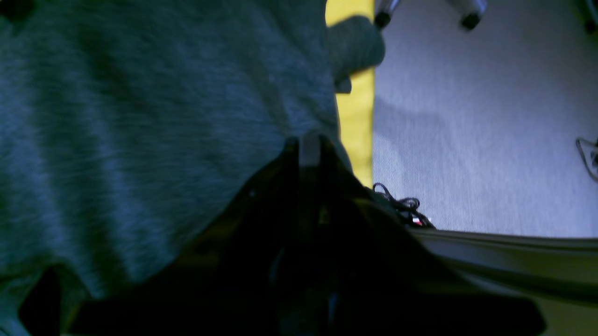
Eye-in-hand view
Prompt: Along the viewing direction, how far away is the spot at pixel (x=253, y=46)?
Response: 5.4 inches

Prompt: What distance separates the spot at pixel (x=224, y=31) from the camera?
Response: 5.2 inches

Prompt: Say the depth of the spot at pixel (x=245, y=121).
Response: 5.1 inches

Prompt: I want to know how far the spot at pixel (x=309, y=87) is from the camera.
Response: 5.5 inches

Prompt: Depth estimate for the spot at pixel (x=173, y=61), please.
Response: 4.9 inches

